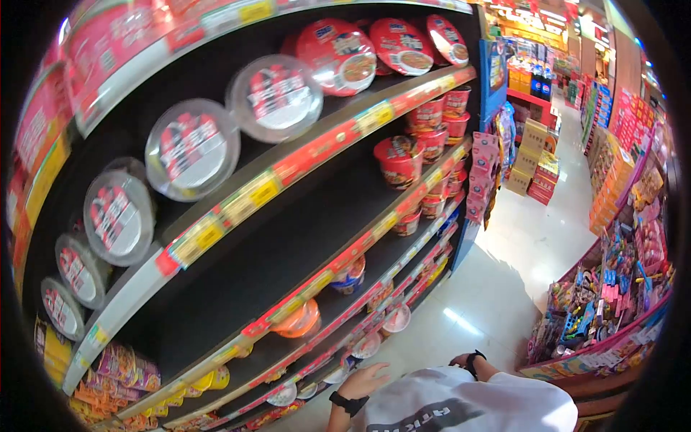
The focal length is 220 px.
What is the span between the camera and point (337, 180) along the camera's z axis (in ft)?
2.38

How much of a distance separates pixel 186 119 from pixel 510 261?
1982 millimetres

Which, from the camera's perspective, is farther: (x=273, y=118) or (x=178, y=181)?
(x=273, y=118)

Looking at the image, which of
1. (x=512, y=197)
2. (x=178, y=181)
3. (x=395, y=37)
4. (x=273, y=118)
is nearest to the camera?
(x=178, y=181)

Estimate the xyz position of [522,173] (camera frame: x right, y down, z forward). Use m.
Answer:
(1.736, -0.370, 1.616)

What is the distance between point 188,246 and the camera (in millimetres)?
237

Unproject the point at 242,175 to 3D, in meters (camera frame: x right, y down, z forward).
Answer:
(-0.134, -0.048, 0.268)

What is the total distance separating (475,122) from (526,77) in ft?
4.97

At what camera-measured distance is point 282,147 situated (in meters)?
0.28

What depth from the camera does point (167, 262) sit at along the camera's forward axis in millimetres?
224

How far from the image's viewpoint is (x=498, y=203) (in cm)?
174.5

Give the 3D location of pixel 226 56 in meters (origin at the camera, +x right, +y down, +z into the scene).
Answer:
(-0.313, -0.410, 0.413)

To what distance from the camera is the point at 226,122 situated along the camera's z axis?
258 mm

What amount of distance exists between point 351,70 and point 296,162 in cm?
26.4

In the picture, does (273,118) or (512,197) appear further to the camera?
(512,197)

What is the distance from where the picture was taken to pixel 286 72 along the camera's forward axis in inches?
10.94

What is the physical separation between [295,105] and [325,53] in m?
0.17

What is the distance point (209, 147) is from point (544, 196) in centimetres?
246.3

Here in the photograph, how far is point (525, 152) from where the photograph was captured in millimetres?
1460

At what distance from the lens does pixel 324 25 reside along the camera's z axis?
1.085 feet

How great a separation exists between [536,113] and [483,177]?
1697 millimetres

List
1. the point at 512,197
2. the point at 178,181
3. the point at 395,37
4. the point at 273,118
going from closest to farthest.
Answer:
the point at 178,181, the point at 273,118, the point at 395,37, the point at 512,197
